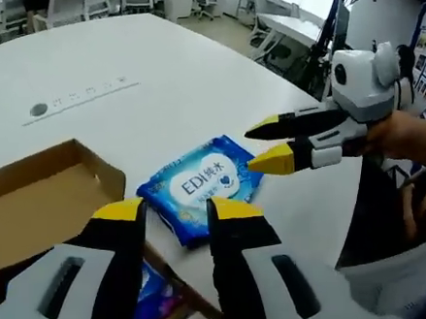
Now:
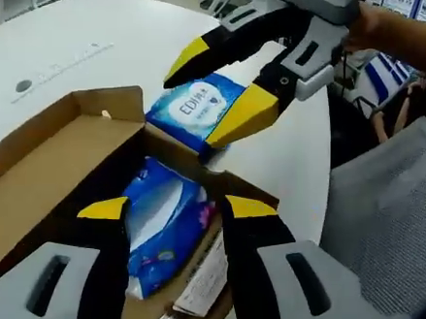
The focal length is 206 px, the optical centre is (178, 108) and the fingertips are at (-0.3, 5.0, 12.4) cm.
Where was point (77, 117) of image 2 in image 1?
[76, 164]
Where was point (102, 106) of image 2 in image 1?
[95, 169]
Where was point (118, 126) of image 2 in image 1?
[103, 197]
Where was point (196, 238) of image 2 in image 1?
out of view
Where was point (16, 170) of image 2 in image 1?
[11, 197]
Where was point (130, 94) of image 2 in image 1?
[114, 176]
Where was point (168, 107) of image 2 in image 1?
[170, 180]
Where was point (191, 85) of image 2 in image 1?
[205, 157]
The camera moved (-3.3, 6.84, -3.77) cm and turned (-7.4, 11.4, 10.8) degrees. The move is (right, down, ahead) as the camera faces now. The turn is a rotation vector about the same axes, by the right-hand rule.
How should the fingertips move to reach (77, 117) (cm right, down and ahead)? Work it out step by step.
Same point in image 1: (76, 164)
Lens distortion: too large to triangulate
Depth by eye ≈ 28.4 cm
Right of the camera ≈ -15.3 cm
Down from the camera ≈ 1.5 cm
From the fingertips = (right, down, depth) − fingertips = (-15.3, 1.5, 28.4) − (-0.3, 5.0, 12.4) = (-15.0, -3.5, 16.0) cm
Between the fingers? no
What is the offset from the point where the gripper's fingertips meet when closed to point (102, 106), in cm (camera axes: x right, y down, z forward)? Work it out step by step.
Same point in image 1: (95, 169)
Lens distortion: too large to triangulate
Depth by eye ≈ 24.6 cm
Right of the camera ≈ -9.5 cm
Down from the camera ≈ -0.3 cm
From the fingertips = (right, down, depth) − fingertips = (-9.5, -0.3, 24.6) − (-0.3, 5.0, 12.4) = (-9.2, -5.3, 12.2) cm
Between the fingers? no
